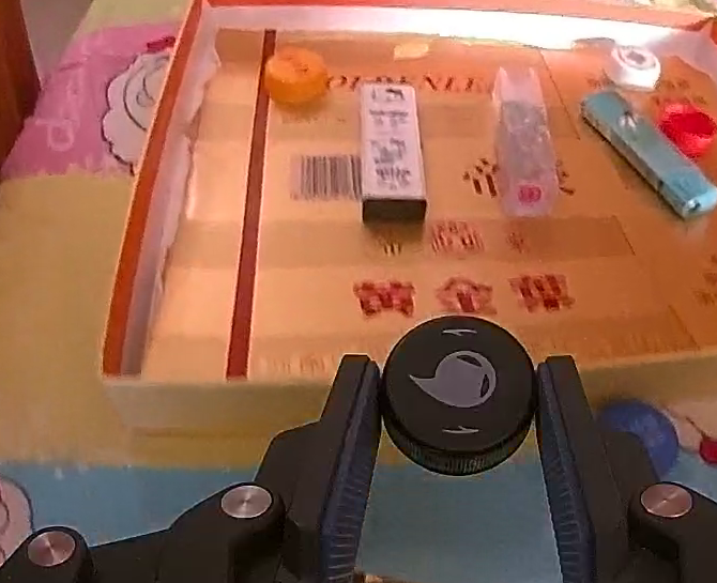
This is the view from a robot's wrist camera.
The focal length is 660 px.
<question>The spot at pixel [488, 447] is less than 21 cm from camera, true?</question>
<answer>yes</answer>
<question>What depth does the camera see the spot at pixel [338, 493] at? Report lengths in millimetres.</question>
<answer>roughly 90 mm</answer>
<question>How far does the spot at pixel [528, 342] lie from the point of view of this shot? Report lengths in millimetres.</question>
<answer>roughly 208 mm</answer>
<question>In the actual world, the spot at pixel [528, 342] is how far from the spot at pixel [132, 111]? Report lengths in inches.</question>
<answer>roughly 8.3 in</answer>
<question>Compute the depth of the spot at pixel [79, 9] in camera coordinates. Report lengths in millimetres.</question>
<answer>roughly 1334 mm</answer>
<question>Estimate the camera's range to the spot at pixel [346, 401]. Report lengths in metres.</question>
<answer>roughly 0.110 m</answer>
